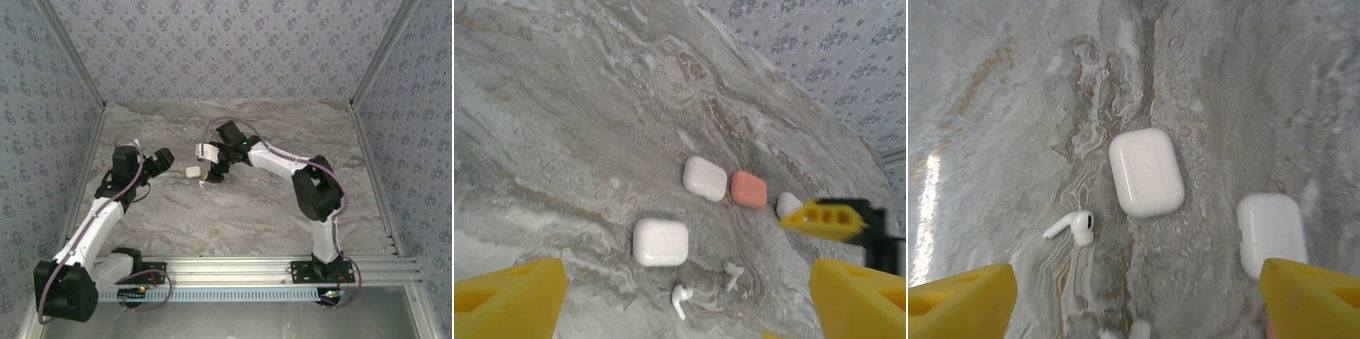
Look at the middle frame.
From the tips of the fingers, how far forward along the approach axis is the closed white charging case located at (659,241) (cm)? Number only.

13.6

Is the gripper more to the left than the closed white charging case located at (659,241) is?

no

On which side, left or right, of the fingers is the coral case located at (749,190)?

right

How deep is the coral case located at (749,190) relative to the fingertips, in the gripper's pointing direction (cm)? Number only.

24.4

